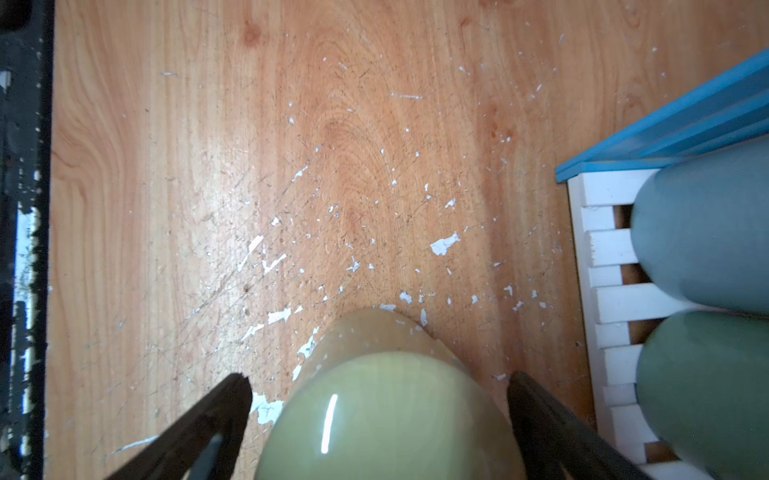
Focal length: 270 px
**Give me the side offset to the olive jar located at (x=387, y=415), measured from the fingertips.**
right 0.1 inches

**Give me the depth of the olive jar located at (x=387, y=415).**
approx. 2.7 inches

